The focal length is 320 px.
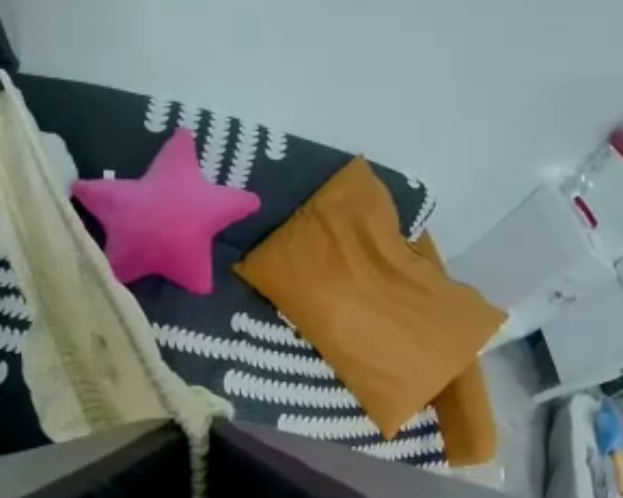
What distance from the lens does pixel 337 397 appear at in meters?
0.791

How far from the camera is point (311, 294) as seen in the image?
779 mm

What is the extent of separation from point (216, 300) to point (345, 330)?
0.311m

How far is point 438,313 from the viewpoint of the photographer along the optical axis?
0.783m

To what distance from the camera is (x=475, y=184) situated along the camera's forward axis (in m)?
1.089

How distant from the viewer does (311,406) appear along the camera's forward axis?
739 millimetres

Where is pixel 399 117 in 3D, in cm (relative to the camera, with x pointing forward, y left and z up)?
(83.7, -23.6, 32.9)

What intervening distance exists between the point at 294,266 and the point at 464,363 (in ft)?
1.554

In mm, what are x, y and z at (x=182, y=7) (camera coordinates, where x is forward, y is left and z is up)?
(508, 213, 469)

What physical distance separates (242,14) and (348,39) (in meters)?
0.226

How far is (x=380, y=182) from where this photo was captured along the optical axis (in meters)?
0.879

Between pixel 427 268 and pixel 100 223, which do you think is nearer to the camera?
pixel 100 223

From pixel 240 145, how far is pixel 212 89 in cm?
14.4

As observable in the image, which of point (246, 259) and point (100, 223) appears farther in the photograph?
point (246, 259)

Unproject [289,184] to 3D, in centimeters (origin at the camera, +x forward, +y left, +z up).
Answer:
(82.2, 5.0, 16.2)

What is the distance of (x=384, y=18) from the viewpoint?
622 mm

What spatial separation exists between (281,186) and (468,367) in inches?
26.46

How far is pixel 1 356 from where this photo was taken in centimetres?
39.8

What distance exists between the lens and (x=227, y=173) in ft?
2.435

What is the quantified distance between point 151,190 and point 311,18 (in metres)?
0.481
